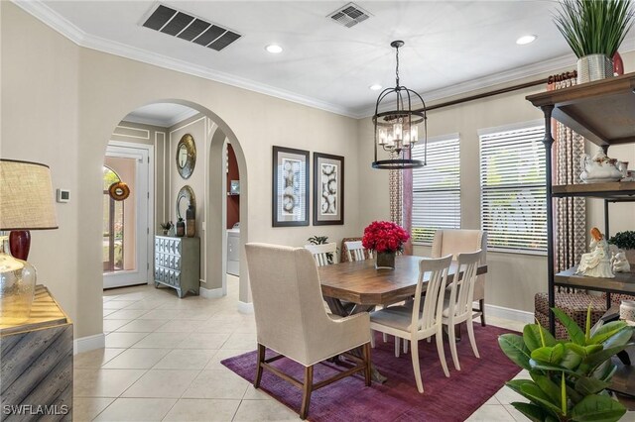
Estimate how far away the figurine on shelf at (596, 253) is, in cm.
134.5
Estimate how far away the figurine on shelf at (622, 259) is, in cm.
150.1
